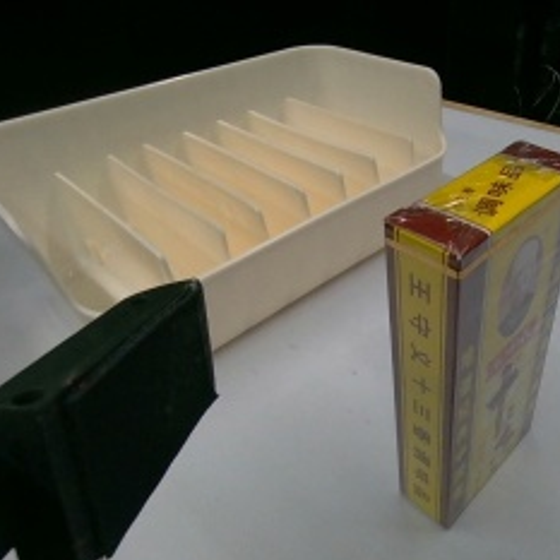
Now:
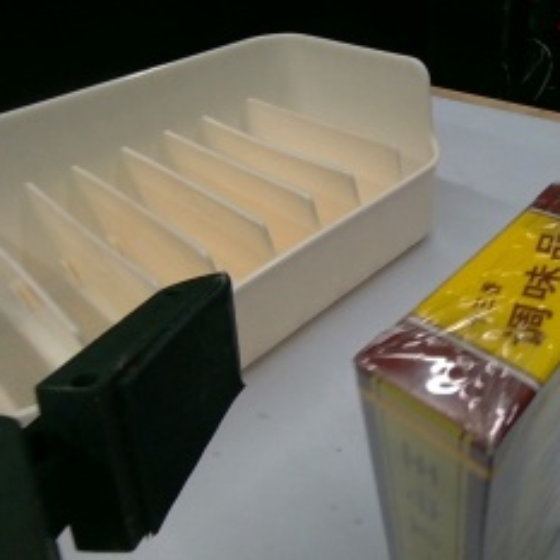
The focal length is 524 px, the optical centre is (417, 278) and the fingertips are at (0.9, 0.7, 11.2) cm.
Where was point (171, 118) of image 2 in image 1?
[223, 111]
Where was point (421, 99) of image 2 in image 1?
[434, 103]
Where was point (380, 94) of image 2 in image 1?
[400, 97]
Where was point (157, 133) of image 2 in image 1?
[211, 122]
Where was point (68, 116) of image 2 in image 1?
[118, 110]
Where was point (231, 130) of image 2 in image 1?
[273, 123]
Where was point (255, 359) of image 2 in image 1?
[287, 304]
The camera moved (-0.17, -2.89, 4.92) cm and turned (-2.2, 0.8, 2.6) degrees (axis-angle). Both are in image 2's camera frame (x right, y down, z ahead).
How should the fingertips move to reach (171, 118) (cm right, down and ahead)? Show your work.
Match in image 1: (223, 111)
Lens distortion: small
With the camera's turn undone = (223, 111) rotated by (2.2, -0.8, -2.6) degrees = (204, 97)
Shift in x = 204 − 171 = 33 px
Pixels from centre = 204 − 417 = -213 px
Depth = (focal length × move right − pixels from centre × move ahead) ÷ shift = (524 × (-0.17) − (-213) × 4.92) ÷ 33 = (-89.08 − (-1047.96)) ÷ 33 = 958.88 ÷ 33 = 29.1 cm
Right of the camera = (x − centre x) × depth ÷ focal length = (171 − 417) × 29.1 ÷ 524 = -13.7 cm
Down from the camera = (y − centre y) × depth ÷ focal length = (118 − 278) × 29.1 ÷ 524 = -8.9 cm
Offset = (right, down, depth) − fingertips = (-13.7, -8.9, 29.1) − (0.9, 0.7, 11.2) = (-14.6, -9.6, 17.9) cm
Between the fingers? no
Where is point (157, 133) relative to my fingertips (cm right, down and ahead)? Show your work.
Match in image 1: (211, 122)
Lens distortion: small
With the camera's turn undone = (211, 122) rotated by (2.2, -0.8, -2.6) degrees = (193, 109)
Shift in x = 193 − 157 = 36 px
Pixels from centre = 193 − 417 = -224 px
Depth = (focal length × move right − pixels from centre × move ahead) ÷ shift = (524 × (-0.17) − (-224) × 4.92) ÷ 36 = (-89.08 − (-1102.08)) ÷ 36 = 1013 ÷ 36 = 28.1 cm
Right of the camera = (x − centre x) × depth ÷ focal length = (157 − 417) × 28.1 ÷ 524 = -13.9 cm
Down from the camera = (y − centre y) × depth ÷ focal length = (133 − 278) × 28.1 ÷ 524 = -7.8 cm
Offset = (right, down, depth) − fingertips = (-13.9, -7.8, 28.1) − (0.9, 0.7, 11.2) = (-14.8, -8.5, 16.9) cm
Between the fingers? no
